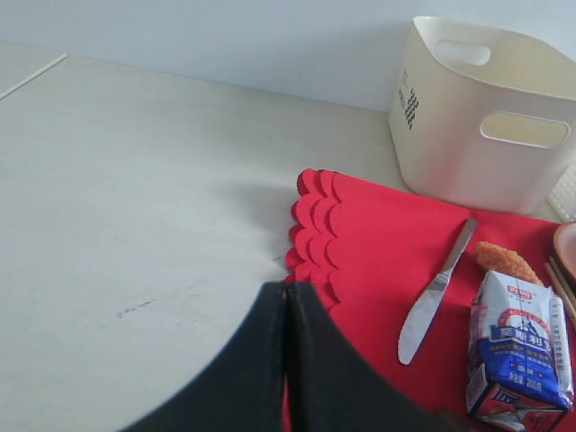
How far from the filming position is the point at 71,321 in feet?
1.025

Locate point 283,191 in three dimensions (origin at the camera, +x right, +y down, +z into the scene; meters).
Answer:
(-0.004, -0.005, 0.475)

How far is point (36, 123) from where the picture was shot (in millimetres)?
511

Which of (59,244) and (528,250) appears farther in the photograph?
(528,250)

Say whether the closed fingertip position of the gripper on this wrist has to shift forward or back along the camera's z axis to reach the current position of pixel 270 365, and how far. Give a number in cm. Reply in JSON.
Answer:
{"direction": "back", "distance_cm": 4.3}

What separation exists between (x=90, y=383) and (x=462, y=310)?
27.9 centimetres

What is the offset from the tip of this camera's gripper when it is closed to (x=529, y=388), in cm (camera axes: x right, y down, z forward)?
(13.5, 7.6, 13.2)

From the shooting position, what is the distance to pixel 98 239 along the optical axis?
1.241 ft

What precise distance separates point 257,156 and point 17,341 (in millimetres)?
308

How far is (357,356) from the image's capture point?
3.20 inches

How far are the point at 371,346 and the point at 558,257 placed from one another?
0.711 feet

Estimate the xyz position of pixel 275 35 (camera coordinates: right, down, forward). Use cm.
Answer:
(-1.5, -22.7, 62.8)

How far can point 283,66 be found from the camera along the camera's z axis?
654 millimetres

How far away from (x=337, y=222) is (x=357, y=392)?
0.354 meters

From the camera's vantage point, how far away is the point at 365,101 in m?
0.672

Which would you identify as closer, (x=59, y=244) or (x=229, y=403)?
(x=229, y=403)

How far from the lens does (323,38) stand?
2.048 feet

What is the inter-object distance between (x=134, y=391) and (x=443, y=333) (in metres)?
0.224

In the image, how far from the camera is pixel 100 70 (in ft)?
2.129

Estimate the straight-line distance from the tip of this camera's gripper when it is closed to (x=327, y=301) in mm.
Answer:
239

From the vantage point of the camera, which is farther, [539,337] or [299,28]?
[299,28]

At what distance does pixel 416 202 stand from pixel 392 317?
15.5 centimetres

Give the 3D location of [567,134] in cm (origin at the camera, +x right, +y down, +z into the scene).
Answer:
(26.1, -5.7, 41.5)

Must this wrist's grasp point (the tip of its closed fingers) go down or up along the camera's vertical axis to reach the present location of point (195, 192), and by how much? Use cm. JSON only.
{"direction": "up", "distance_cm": 3.6}

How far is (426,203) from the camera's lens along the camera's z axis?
1.522ft

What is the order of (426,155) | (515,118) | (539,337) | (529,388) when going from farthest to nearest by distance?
(515,118), (426,155), (539,337), (529,388)

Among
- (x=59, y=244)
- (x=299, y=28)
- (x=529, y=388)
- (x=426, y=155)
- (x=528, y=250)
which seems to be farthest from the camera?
(x=299, y=28)
